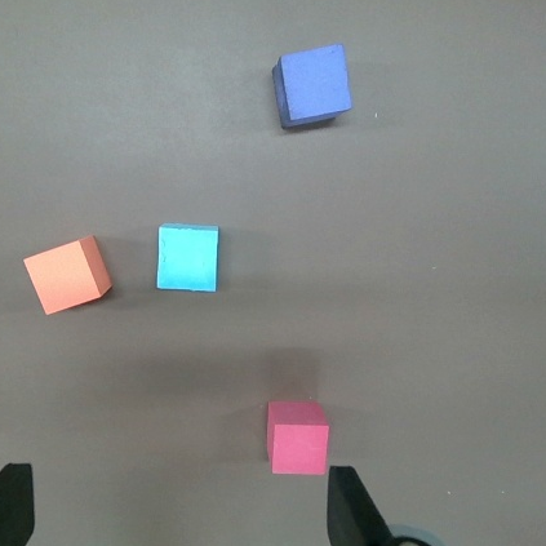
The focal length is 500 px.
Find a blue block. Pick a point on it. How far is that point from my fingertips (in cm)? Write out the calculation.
Where the fingertips would meet: pixel (183, 477), depth ~ 16.4 cm
Blue block: pixel (311, 85), depth ~ 46.1 cm
Ahead = object depth - fingertip depth = 46.1 - 16.4 = 29.7 cm
Right of the fingertips ~ 10.0 cm
Down from the fingertips ~ -24.9 cm
Straight-line distance = sqrt(ahead**2 + right**2 + down**2) = sqrt(29.7**2 + 10.0**2 + (-24.9)**2) = 40.0 cm
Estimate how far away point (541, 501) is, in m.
0.62
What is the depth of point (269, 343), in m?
0.57
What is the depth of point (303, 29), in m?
0.51
